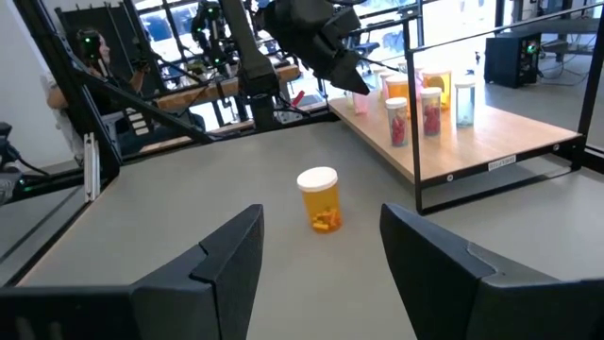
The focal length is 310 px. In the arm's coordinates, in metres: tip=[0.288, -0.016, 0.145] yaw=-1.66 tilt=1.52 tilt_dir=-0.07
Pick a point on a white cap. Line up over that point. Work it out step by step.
White cap: pixel (317, 178)
Going straight down, the gripper lands: below the image
Offset right in the image ≈ -0.007 m
Offset up in the image ≈ 0.212 m
Image right, in the arm's axes = (cos(yaw), sin(yaw)) = (cos(-1.66), sin(-1.66)) = (-0.089, -0.996)
Image up, in the arm's axes = (-sin(yaw), cos(yaw)) = (0.996, -0.089)
Move = offset right * image right + offset up * image up = -0.007 * (-0.089, -0.996) + 0.212 * (0.996, -0.089) = (0.212, -0.012) m
Goal = tip + move = (0.288, -0.016) + (0.212, -0.012) = (0.500, -0.028) m
Distance to move = sqrt(0.212^2 + (-0.012)^2) = 0.212 m
Lined up before moving (within 0.02 m)? 0.212 >= 0.02, so no
